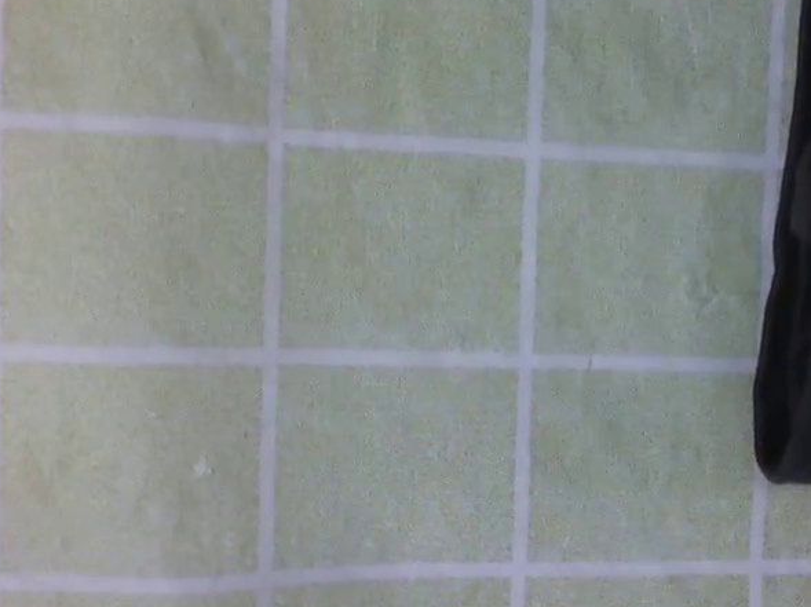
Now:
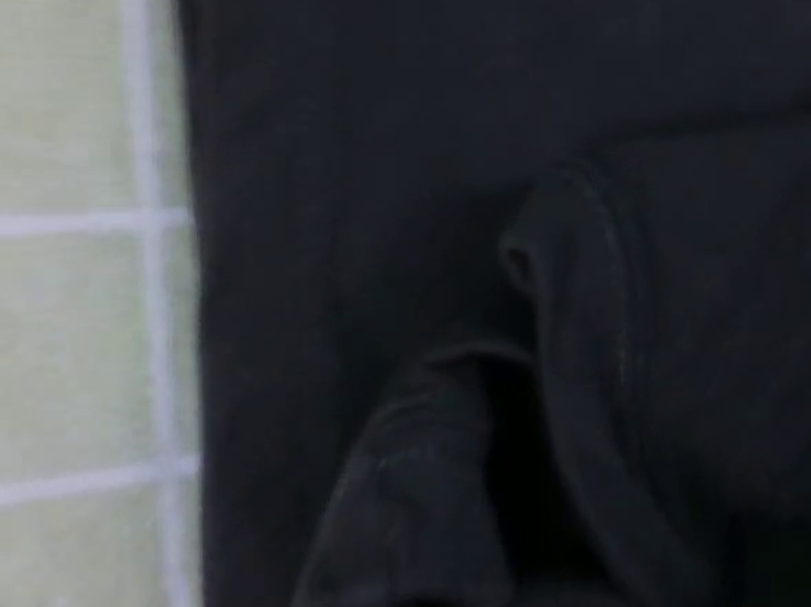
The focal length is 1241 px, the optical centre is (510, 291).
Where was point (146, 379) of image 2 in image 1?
out of view
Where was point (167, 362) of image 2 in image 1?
out of view
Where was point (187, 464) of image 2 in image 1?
out of view
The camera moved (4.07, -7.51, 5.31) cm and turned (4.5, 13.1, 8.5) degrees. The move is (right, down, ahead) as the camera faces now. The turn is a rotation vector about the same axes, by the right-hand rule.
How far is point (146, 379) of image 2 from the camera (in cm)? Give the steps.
Match in image 1: out of view, so can't triangulate
Depth ≈ 19.2 cm
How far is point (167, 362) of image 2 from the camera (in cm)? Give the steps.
Match in image 1: out of view, so can't triangulate
Depth ≈ 19.4 cm
